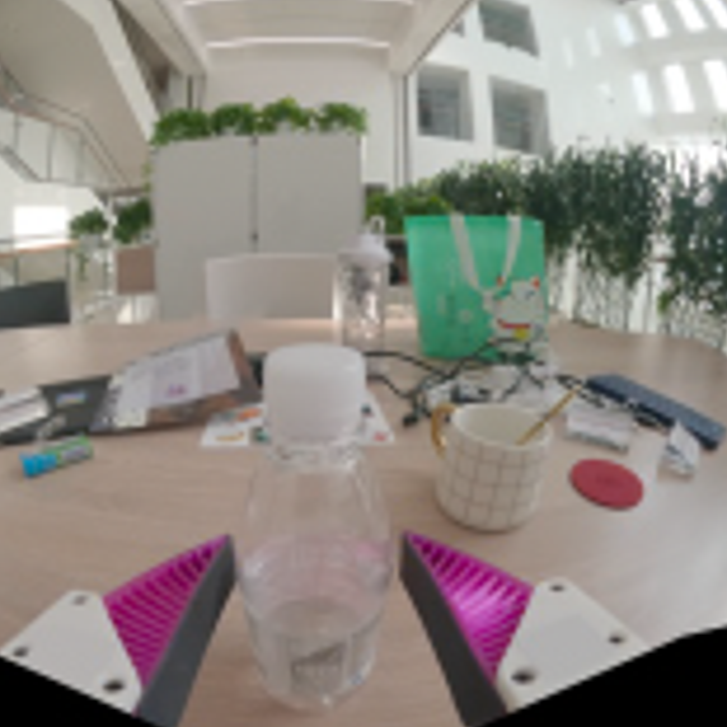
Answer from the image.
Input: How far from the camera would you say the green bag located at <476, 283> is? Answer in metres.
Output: Looks like 0.666 m.
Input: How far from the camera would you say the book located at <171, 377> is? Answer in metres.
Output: Looks like 0.515 m.
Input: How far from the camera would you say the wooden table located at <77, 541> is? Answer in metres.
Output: Looks like 0.234 m.
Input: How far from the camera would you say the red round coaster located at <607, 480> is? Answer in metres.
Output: Looks like 0.357 m.
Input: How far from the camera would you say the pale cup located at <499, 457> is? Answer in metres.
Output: Looks like 0.275 m.
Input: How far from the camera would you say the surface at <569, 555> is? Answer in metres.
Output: Looks like 0.261 m.
